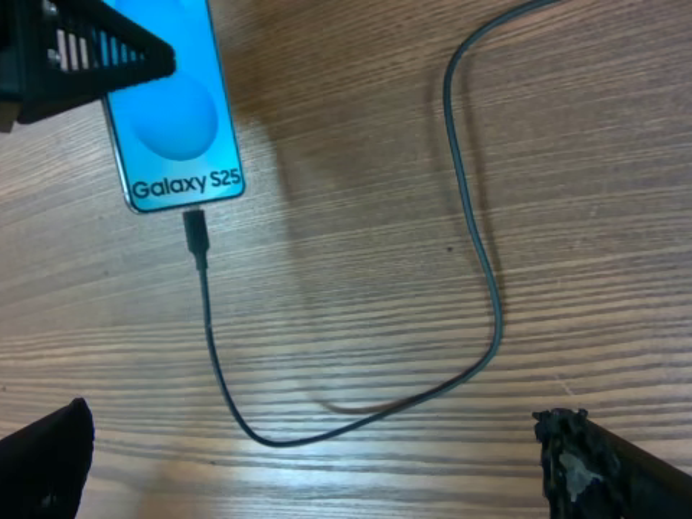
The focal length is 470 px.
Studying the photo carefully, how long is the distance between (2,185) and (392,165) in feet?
1.104

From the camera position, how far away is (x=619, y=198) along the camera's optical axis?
0.245 meters

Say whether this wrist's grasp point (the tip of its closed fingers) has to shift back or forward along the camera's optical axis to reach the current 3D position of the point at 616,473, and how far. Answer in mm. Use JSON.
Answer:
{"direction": "back", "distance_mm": 19}

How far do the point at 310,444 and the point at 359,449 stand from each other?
0.036 metres

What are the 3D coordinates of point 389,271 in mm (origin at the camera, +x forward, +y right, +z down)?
(289, 26, 7)

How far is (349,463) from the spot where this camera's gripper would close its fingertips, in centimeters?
25.0

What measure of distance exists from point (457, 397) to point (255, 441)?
154 mm

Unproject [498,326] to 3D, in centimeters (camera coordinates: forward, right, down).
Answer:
(27.4, 8.7, 3.8)

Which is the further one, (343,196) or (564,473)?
(343,196)

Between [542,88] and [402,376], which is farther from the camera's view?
[402,376]

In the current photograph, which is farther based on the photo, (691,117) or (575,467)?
(691,117)

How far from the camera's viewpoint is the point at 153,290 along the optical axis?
34.7cm

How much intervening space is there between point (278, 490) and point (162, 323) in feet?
0.502

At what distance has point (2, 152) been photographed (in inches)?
14.64

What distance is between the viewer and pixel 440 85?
0.261 metres

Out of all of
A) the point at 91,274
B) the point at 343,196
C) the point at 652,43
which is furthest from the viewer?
the point at 91,274

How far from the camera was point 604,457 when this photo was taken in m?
0.078

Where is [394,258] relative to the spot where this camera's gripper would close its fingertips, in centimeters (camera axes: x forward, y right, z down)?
(19.2, 3.5, -3.5)

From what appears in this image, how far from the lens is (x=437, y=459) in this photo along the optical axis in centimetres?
30.1

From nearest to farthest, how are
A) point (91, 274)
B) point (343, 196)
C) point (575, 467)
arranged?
point (575, 467)
point (343, 196)
point (91, 274)

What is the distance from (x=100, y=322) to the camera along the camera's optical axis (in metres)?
0.370

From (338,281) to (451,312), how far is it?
0.238 ft

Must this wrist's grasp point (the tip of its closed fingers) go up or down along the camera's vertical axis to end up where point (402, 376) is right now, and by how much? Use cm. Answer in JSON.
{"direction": "down", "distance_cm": 4.0}

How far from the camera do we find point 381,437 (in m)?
0.311

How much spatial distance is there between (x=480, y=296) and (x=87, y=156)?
0.301 metres

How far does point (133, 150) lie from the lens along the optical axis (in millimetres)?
247

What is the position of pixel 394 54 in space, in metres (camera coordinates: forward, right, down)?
(0.266, 0.027, -0.116)
